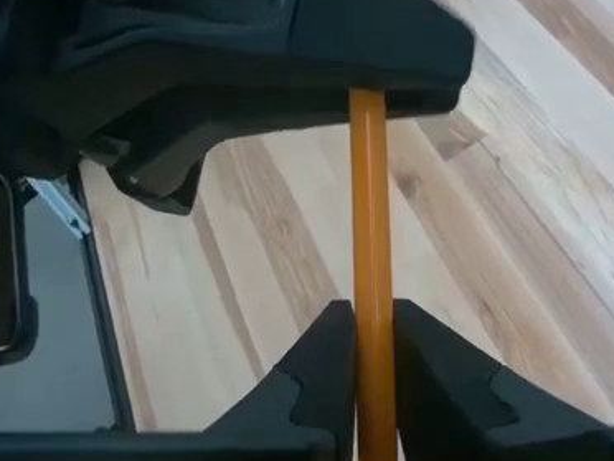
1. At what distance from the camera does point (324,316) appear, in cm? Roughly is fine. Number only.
10
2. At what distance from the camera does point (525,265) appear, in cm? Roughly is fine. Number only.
39
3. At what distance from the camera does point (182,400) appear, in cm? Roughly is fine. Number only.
48
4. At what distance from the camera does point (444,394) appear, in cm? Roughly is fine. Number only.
7
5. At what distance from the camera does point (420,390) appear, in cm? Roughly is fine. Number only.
8
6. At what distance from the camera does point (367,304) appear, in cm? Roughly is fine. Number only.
9
